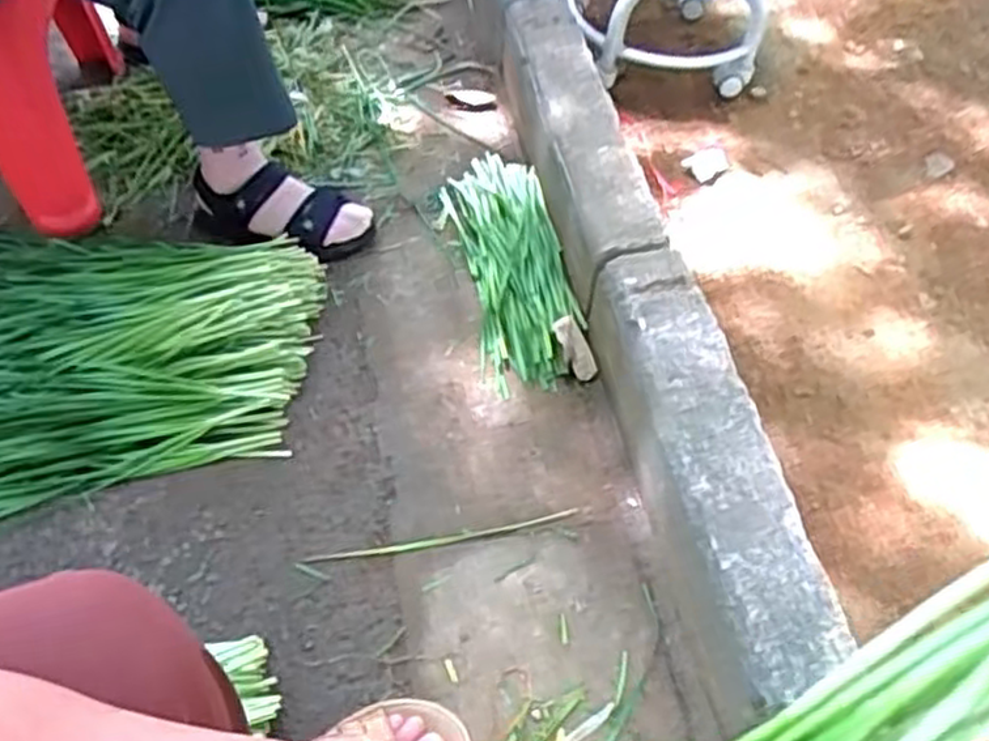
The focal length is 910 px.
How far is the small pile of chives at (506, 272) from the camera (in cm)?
111.2
